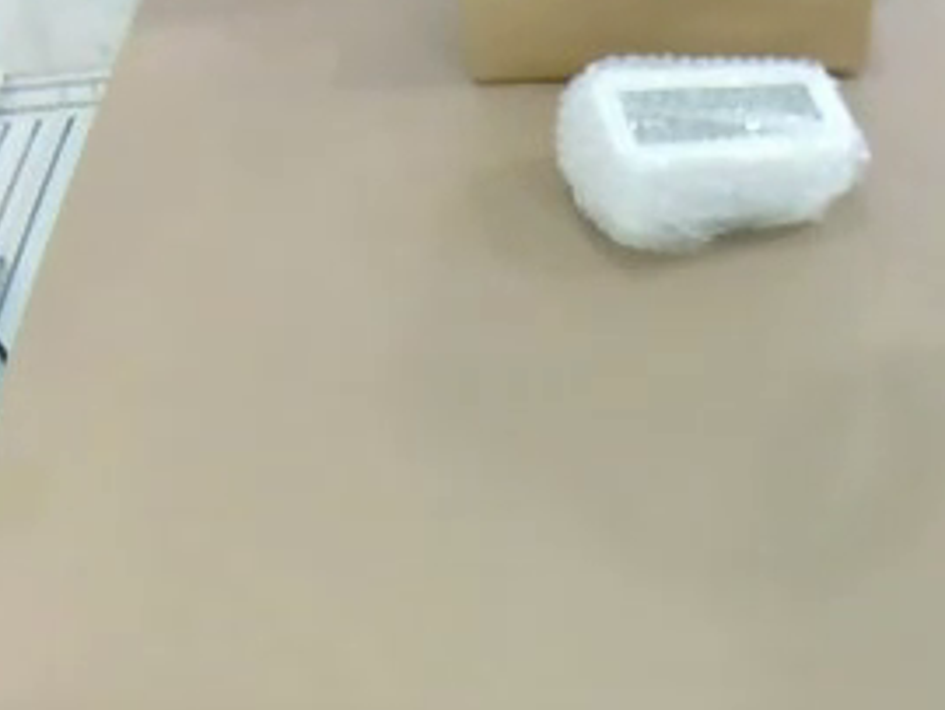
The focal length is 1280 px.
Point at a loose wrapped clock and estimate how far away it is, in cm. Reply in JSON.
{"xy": [705, 152], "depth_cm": 62.0}
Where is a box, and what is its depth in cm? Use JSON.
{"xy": [663, 8], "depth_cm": 70.1}
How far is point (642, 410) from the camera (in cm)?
61.3
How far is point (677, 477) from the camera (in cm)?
59.3
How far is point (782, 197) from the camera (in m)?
0.64
